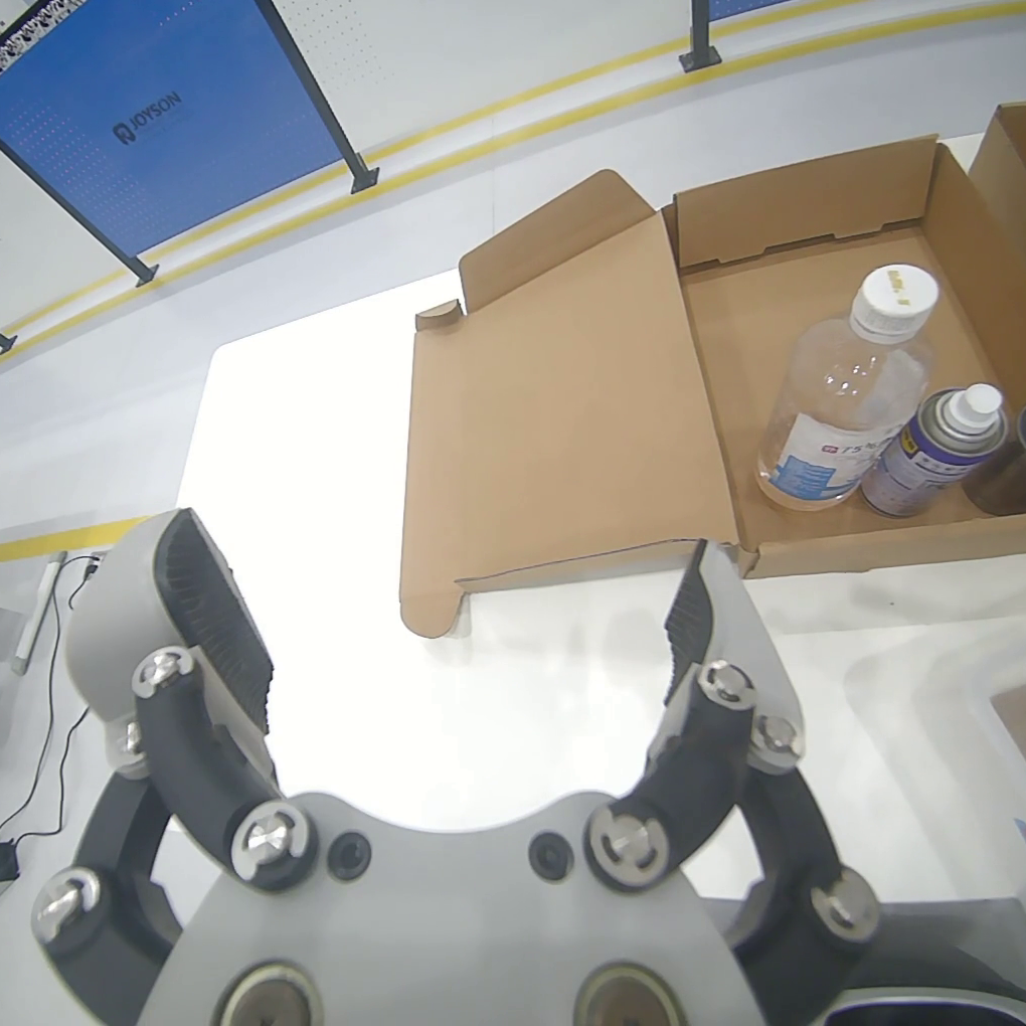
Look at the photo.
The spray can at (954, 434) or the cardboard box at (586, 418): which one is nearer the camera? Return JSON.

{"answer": "spray can"}

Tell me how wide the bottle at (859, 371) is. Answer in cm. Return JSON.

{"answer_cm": 6.2}

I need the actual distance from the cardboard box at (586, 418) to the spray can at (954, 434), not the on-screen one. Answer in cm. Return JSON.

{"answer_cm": 21.8}

